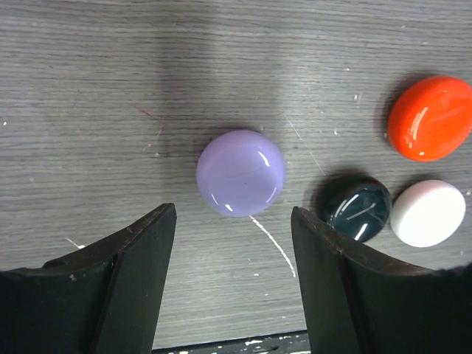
(1) After going 1.5 inches forward, am I still short of the purple earbud? (Y/N)
Solution: N
(2) left/right distance from the fingertips to the purple earbud
Solution: Approximately 0.2 inches to the right.
